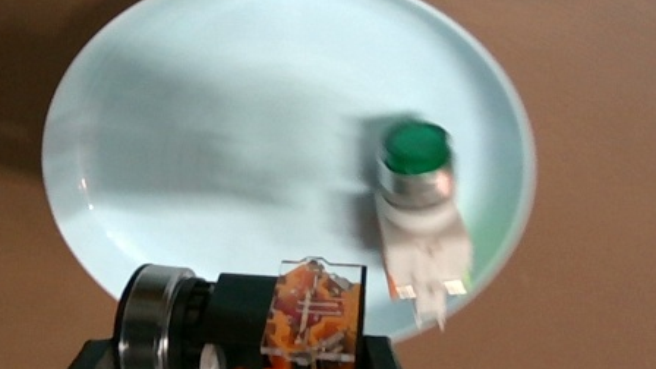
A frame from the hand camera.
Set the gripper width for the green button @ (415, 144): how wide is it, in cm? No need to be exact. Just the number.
2
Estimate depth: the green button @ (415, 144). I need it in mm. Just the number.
196
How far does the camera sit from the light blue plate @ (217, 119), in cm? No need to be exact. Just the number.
21
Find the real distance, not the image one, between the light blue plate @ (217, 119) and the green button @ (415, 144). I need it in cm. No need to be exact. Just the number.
7
